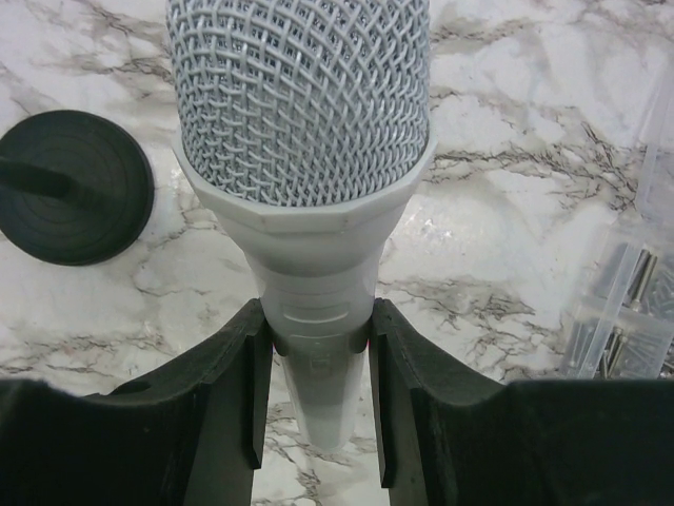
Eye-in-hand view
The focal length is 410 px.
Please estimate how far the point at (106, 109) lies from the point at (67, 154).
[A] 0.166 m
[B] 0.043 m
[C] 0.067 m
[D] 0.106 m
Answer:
B
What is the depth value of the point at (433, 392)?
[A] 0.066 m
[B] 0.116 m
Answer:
A
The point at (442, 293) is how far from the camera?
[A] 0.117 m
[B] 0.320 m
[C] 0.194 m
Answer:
B
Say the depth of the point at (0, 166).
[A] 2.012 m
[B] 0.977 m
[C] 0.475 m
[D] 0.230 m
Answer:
D
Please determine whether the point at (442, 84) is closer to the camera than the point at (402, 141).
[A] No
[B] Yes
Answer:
A
